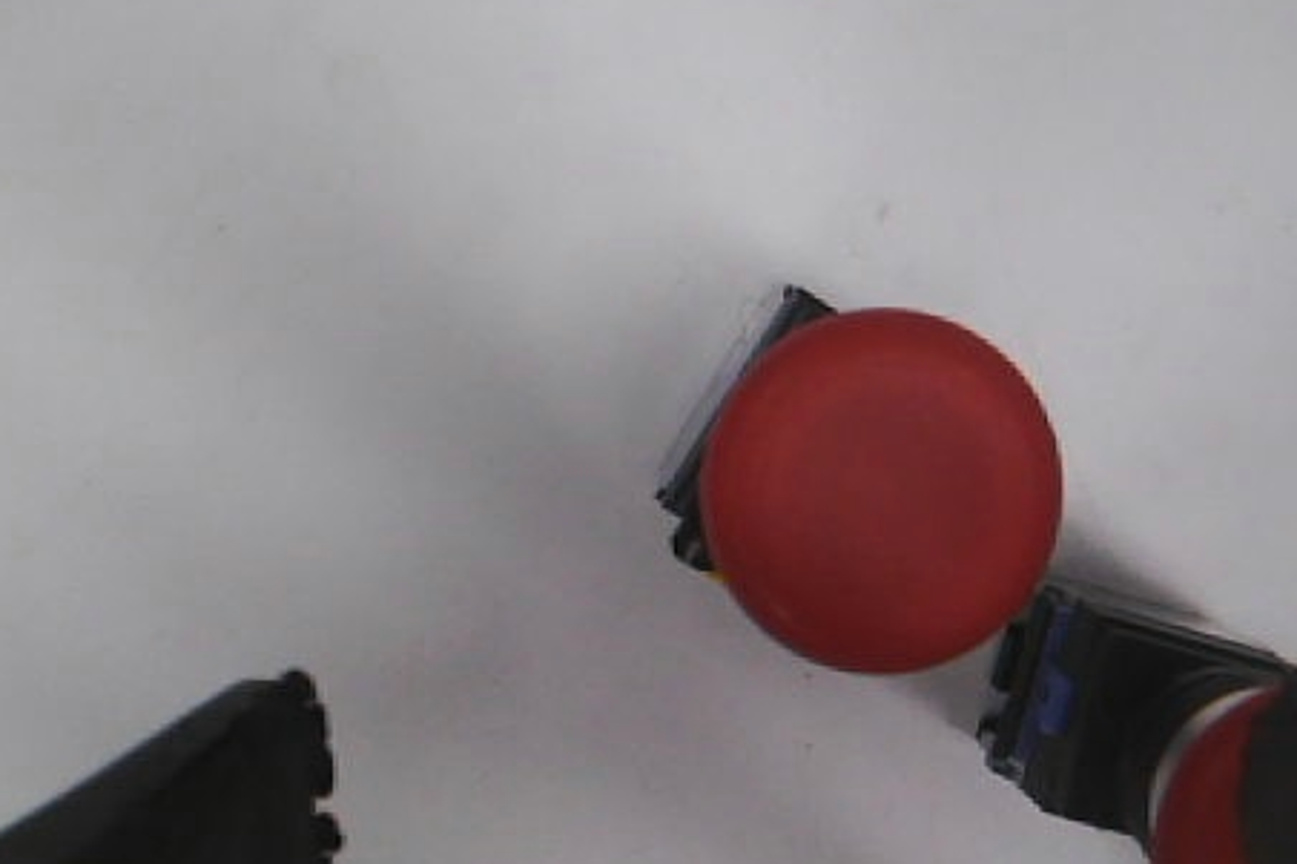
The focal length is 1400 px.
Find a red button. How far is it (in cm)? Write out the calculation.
Position in the image: (885, 454)
Edge pixels: (756, 618), (1009, 364)
Span in pixels = sqrt((1009 - 756)^2 + (618 - 364)^2) = 359 px
True span ≈ 3.8 cm
Depth = focal length * true span / span in pixels = 1400 * 3.8 / 359 = 14.8 cm
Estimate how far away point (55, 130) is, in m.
0.203
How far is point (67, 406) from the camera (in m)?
0.205
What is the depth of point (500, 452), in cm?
21.5
